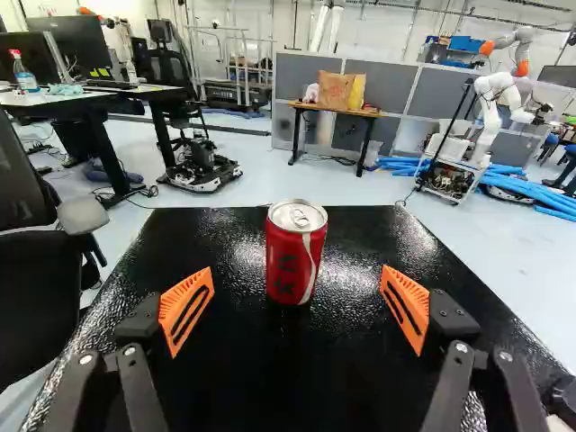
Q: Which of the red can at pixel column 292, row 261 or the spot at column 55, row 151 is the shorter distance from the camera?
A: The nearer one is the red can at pixel column 292, row 261.
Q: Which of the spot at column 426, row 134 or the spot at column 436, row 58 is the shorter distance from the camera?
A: The nearer one is the spot at column 436, row 58.
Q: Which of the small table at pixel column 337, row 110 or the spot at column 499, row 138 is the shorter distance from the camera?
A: The nearer one is the small table at pixel column 337, row 110.
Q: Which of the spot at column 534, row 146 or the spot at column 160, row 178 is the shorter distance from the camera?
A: The nearer one is the spot at column 160, row 178.
